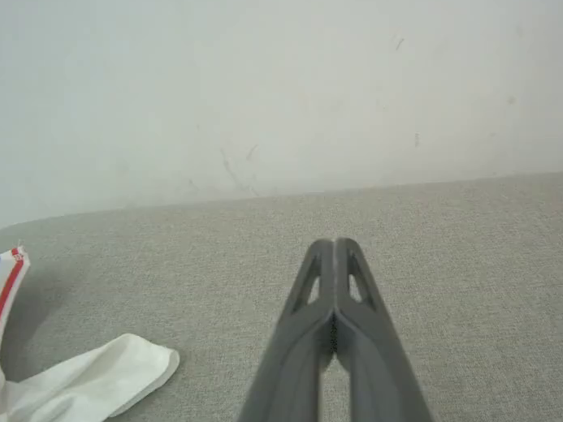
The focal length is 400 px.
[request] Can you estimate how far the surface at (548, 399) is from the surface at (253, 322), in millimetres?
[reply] 184 millimetres
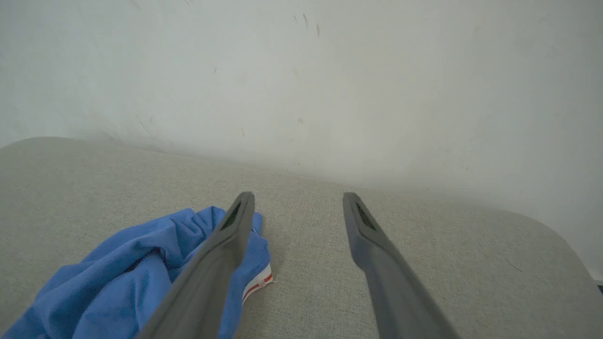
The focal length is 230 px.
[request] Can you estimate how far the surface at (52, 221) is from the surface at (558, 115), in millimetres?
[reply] 711 millimetres
